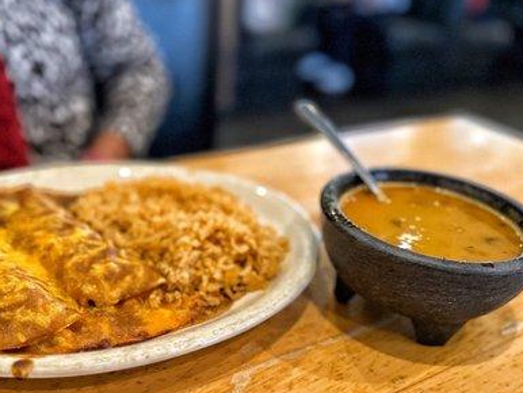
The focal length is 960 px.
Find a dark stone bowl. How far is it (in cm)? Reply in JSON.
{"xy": [423, 273], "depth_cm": 52.5}
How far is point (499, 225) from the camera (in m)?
0.583
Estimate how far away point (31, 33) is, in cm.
83.5
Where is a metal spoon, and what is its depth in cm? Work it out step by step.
Pixel: (338, 142)
Endpoints: (298, 99), (388, 201)
Span in the image = √((388 − 298)² + (201 − 99)²) = 136 px
Physical span ≈ 9.1 cm
Distance from the camera = focal length × physical span ÷ span in the image = 960 × 9.1 ÷ 136 = 64.2 cm
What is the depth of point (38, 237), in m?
0.598
